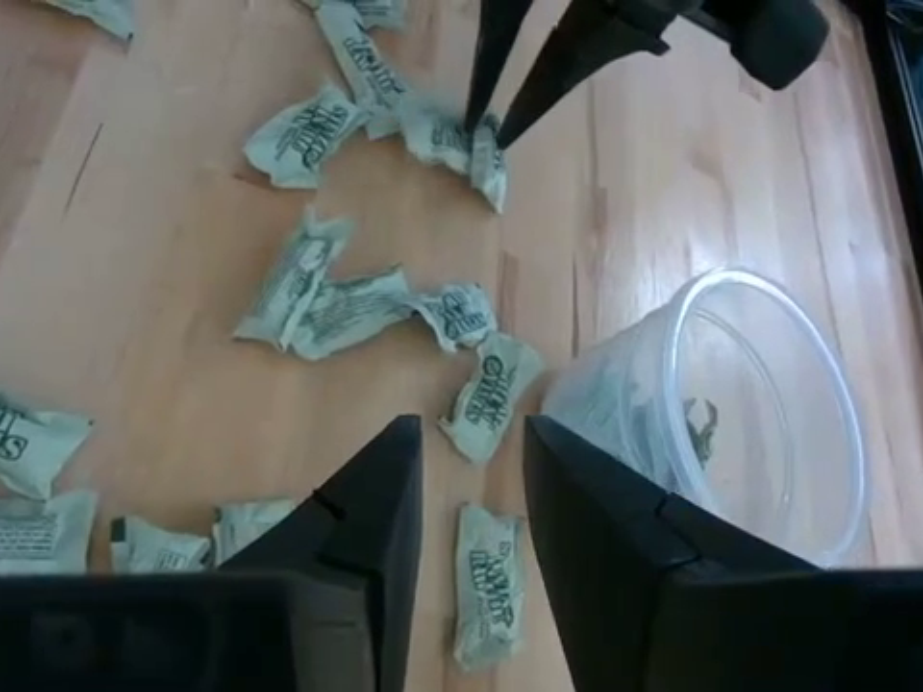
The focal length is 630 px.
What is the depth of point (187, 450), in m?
0.20
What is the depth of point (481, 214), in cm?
28.6
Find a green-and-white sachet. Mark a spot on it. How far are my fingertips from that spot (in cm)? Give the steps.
Where the fingertips would meet: at (489, 449), depth ≈ 10.9 cm
Green-and-white sachet: at (504, 373), depth ≈ 25.6 cm
Ahead = object depth - fingertip depth = 25.6 - 10.9 = 14.7 cm
Right of the fingertips ≈ 2.0 cm
Down from the fingertips ≈ -0.6 cm
Total distance = √(ahead² + right² + down²) = √(14.7² + 2.0² + (-0.6)²) = 14.8 cm
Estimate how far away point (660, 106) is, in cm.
38.6
